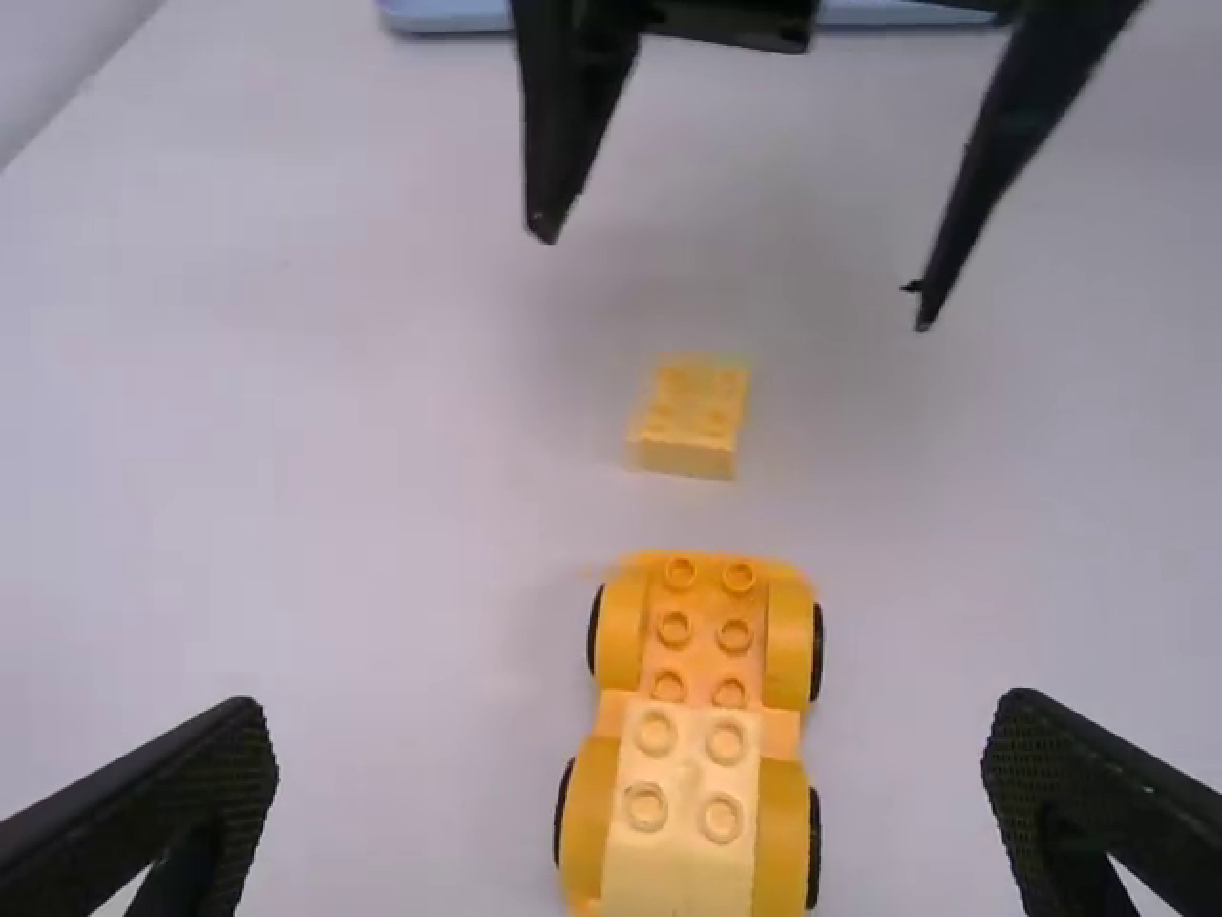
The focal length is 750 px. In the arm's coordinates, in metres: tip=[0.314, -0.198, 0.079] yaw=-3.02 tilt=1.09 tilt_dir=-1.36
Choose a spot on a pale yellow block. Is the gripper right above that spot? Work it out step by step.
Pale yellow block: at (682, 826)
Where the gripper would land: (692, 842)
Error right in the picture ~ -0.003 m
Error up in the picture ~ 0.003 m
Picture right, in the arm's axes = (cos(yaw), sin(yaw)) = (cos(-3.02), sin(-3.02)) = (-0.993, -0.121)
Picture up, in the arm's axes = (-sin(yaw), cos(yaw)) = (0.121, -0.993)
Move = error right * picture right + error up * picture up = -0.003 * (-0.993, -0.121) + 0.003 * (0.121, -0.993) = (0.003, -0.003) m
New position = tip + move = (0.314, -0.198) + (0.003, -0.003) = (0.317, -0.201) m
Length of the move = sqrt(0.003**2 + (-0.003)**2) = 0.004 m
Lined up (within 0.02 m)? 0.004 < 0.02, so yes
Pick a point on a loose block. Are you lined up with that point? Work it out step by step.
Loose block: at (690, 415)
Where the gripper would land: (692, 842)
Error right in the picture ~ 0.004 m
Error up in the picture ~ 0.132 m
Picture right, in the arm's axes = (cos(yaw), sin(yaw)) = (cos(-3.02), sin(-3.02)) = (-0.993, -0.121)
Picture up, in the arm's axes = (-sin(yaw), cos(yaw)) = (0.121, -0.993)
Move = error right * picture right + error up * picture up = 0.004 * (-0.993, -0.121) + 0.132 * (0.121, -0.993) = (0.012, -0.132) m
New position = tip + move = (0.314, -0.198) + (0.012, -0.132) = (0.326, -0.330) m
Length of the move = sqrt(0.012**2 + (-0.132)**2) = 0.133 m
Lined up (within 0.02 m)? 0.133 >= 0.02, so no
